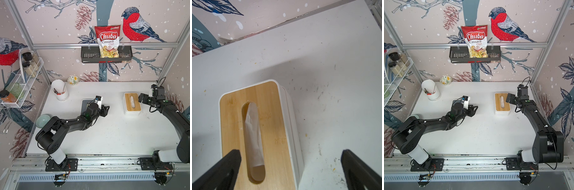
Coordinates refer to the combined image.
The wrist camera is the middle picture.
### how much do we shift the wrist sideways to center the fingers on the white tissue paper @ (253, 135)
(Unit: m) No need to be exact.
Best guess: 0.06m to the left.

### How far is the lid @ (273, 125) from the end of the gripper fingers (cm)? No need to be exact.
That's about 8cm.

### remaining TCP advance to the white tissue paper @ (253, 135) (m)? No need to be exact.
0.07m.

